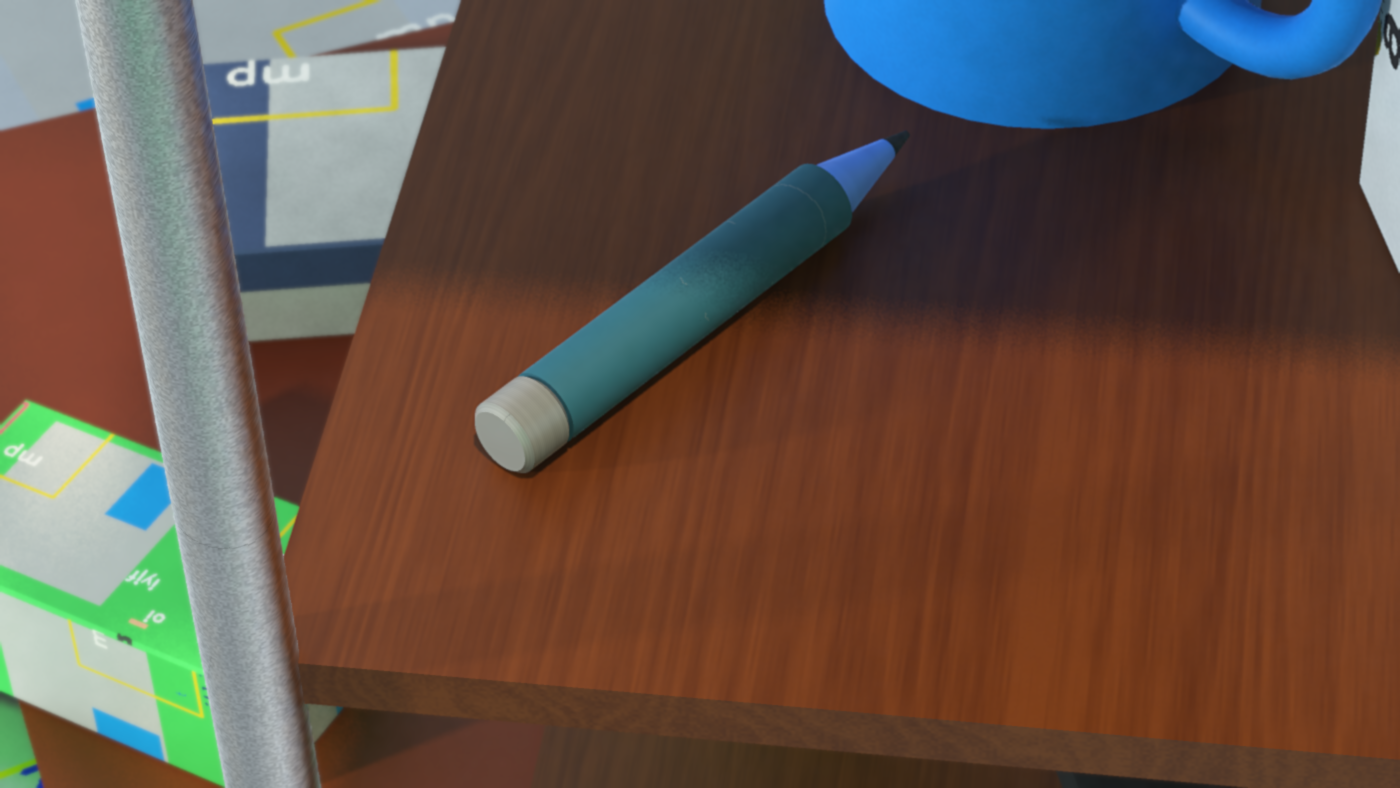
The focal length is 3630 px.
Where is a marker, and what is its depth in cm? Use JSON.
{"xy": [676, 307], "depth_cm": 55.0}
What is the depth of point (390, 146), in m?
0.881
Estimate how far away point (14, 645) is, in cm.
77.8
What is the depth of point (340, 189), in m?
0.869
